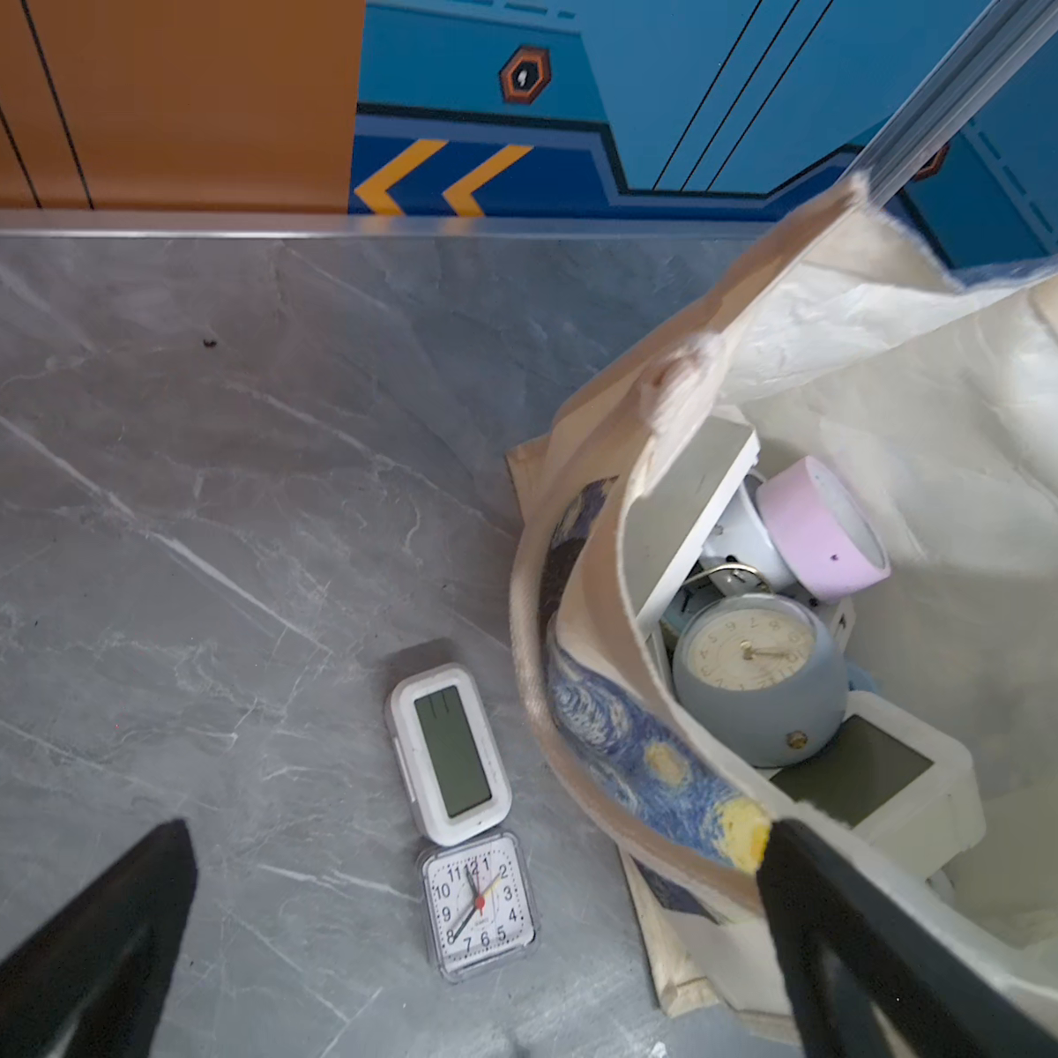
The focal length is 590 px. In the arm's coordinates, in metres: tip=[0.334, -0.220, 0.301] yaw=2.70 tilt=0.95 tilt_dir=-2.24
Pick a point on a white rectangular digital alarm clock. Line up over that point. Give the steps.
White rectangular digital alarm clock: at (451, 753)
Going straight down, the gripper lands at: (336, 834)
Error right in the picture ≈ 0.059 m
Error up in the picture ≈ 0.039 m
Picture right, in the arm's axes = (cos(yaw), sin(yaw)) = (cos(2.70), sin(2.70)) = (-0.904, 0.427)
Picture up, in the arm's axes = (-sin(yaw), cos(yaw)) = (-0.427, -0.904)
Move = error right * picture right + error up * picture up = 0.059 * (-0.904, 0.427) + 0.039 * (-0.427, -0.904) = (-0.070, -0.010) m
Goal = tip + move = (0.334, -0.220) + (-0.070, -0.010) = (0.264, -0.230) m
Length of the move = sqrt((-0.070)^2 + (-0.010)^2) = 0.071 m
Already lined up (within 0.02 m)? 0.071 >= 0.02, so no
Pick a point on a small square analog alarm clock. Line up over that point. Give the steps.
Small square analog alarm clock: at (478, 909)
Going straight down, the gripper lands at: (336, 834)
Error right in the picture ≈ 0.076 m
Error up in the picture ≈ -0.035 m
Picture right, in the arm's axes = (cos(yaw), sin(yaw)) = (cos(2.70), sin(2.70)) = (-0.904, 0.427)
Picture up, in the arm's axes = (-sin(yaw), cos(yaw)) = (-0.427, -0.904)
Move = error right * picture right + error up * picture up = 0.076 * (-0.904, 0.427) + (-0.035) * (-0.427, -0.904) = (-0.054, 0.064) m
Goal = tip + move = (0.334, -0.220) + (-0.054, 0.064) = (0.280, -0.156) m
Length of the move = sqrt((-0.054)^2 + 0.064^2) = 0.084 m
Already lined up (within 0.02 m)? 0.084 >= 0.02, so no
